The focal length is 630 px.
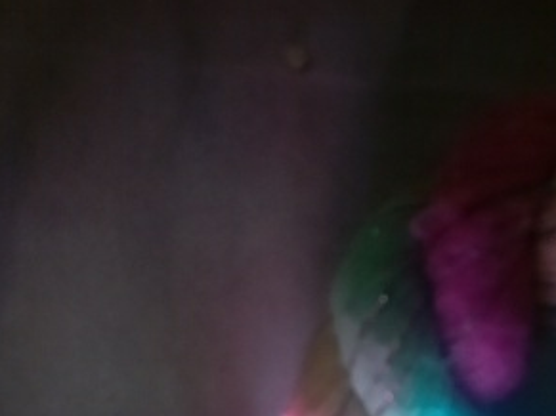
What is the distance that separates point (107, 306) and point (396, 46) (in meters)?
0.03

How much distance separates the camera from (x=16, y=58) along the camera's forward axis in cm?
5.2

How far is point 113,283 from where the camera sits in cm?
5.1

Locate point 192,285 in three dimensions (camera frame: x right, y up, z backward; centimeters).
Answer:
(-0.7, -0.6, -5.1)

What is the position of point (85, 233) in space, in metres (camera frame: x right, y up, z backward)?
(-0.015, -0.002, -0.052)

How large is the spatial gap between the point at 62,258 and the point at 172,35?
20 millimetres

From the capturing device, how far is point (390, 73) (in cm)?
5.1

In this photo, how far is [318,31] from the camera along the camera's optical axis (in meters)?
0.05

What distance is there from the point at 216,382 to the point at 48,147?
0.02 meters

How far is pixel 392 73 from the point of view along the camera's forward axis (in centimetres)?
5.1

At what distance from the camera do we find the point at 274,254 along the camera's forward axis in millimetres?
51

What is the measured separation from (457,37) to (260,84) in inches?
0.63

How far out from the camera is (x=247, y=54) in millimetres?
52

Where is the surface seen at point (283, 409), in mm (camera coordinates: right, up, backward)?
(0, -16, -49)

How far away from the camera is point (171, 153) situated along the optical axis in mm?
52

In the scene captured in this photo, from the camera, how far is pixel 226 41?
2.03 inches
